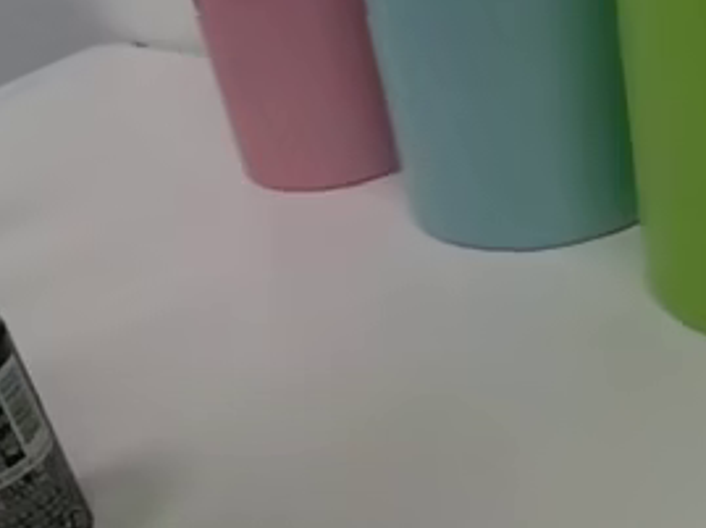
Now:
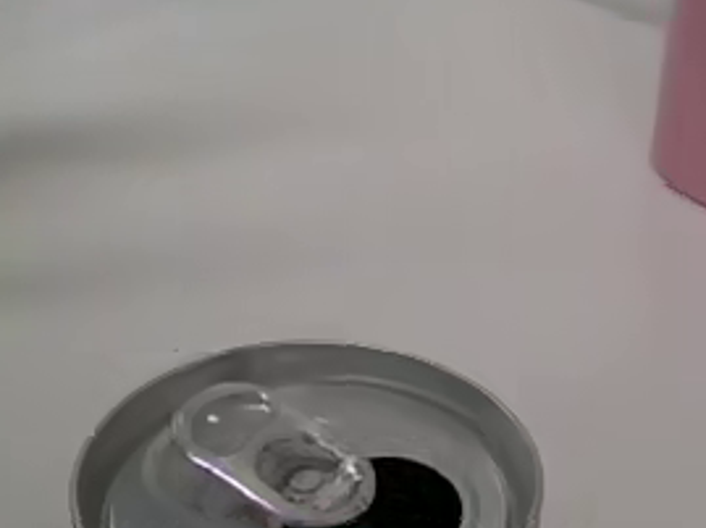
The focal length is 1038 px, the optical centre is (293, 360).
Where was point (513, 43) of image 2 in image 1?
[178, 103]
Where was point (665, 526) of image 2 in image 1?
[206, 349]
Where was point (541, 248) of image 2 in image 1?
[172, 234]
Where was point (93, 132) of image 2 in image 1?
out of view
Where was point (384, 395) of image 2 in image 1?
out of view
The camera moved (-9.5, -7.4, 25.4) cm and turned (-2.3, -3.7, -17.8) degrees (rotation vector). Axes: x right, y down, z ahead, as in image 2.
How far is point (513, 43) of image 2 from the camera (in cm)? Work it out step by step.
Same point in image 1: (178, 103)
Lens distortion: small
Without the rotation = (178, 103) rotated by (2.3, 3.7, 17.8) degrees = (335, 47)
Shift in x = 335 − 513 = -178 px
Pixels from centre = 335 − 293 = 42 px
Depth = (focal length × move right − pixels from centre × move ahead) / shift = (1038 × (-9.5) − 42 × 25.4) / (-178) = (-9861 − 1066.8) / (-178) = -10927.8 / (-178) = 61.4 cm
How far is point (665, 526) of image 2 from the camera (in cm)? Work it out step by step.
Same point in image 1: (206, 349)
Lens distortion: small
Without the rotation = (206, 349) rotated by (2.3, 3.7, 17.8) degrees = (286, 292)
Shift in x = 286 − 665 = -379 px
Pixels from centre = 286 − 293 = -7 px
Depth = (focal length × move right − pixels from centre × move ahead) / shift = (1038 × (-9.5) − (-7) × 25.4) / (-379) = (-9861 − (-177.8)) / (-379) = -9683.2 / (-379) = 25.5 cm
